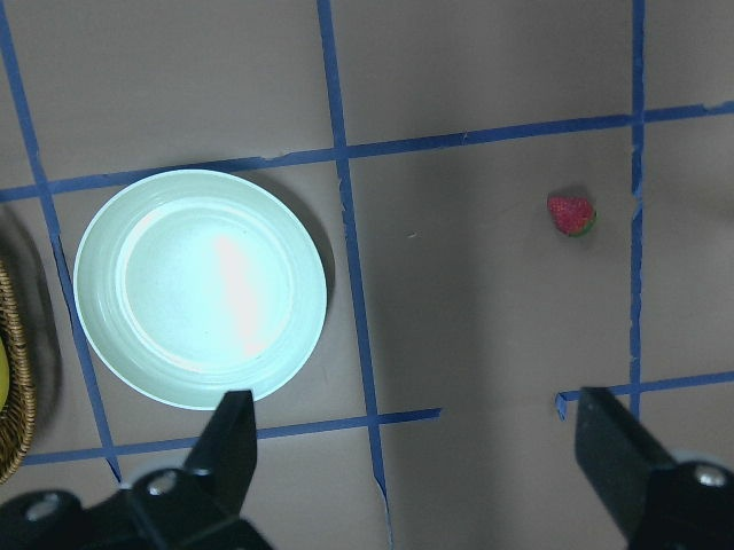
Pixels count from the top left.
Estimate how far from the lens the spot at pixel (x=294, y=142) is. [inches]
Roughly 17 in.

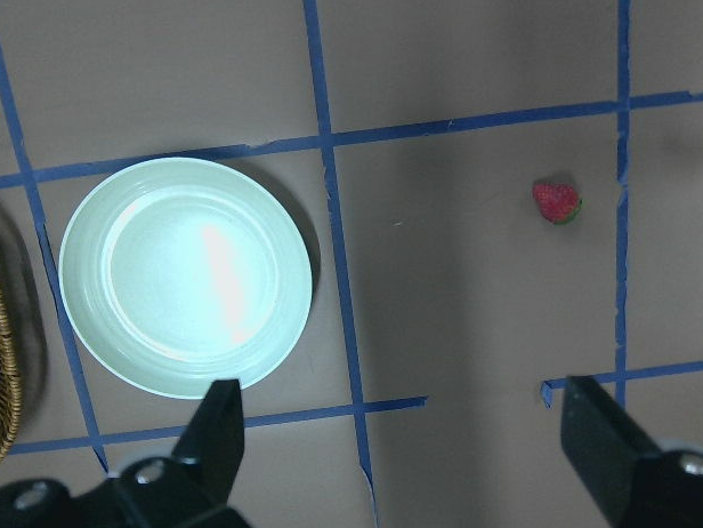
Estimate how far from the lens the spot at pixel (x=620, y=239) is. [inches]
Roughly 18 in.

